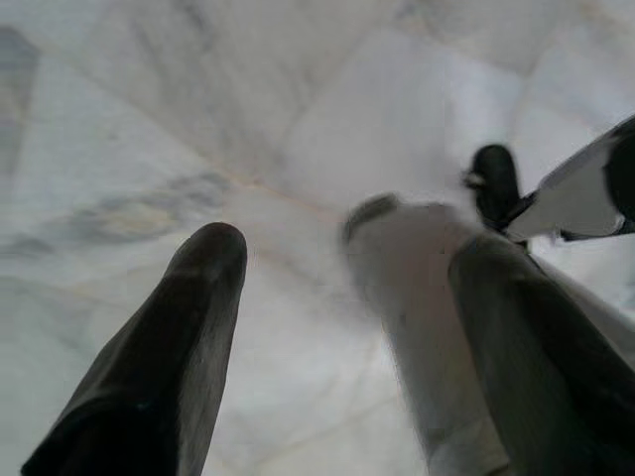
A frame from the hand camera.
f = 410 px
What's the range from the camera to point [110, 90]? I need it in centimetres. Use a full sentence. The camera is separated from point [110, 90] by 61.2cm.
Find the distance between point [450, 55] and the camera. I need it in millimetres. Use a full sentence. Seen from the camera, point [450, 55] lies at a depth of 611mm.
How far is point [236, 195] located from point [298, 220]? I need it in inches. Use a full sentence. The estimated distance from point [298, 220] to point [236, 195] is 4.2in.
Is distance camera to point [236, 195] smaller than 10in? Nope
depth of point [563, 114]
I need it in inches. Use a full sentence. Point [563, 114] has a depth from the camera of 24.9in.
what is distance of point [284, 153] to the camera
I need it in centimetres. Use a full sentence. The range from the camera to point [284, 153] is 63.0cm.
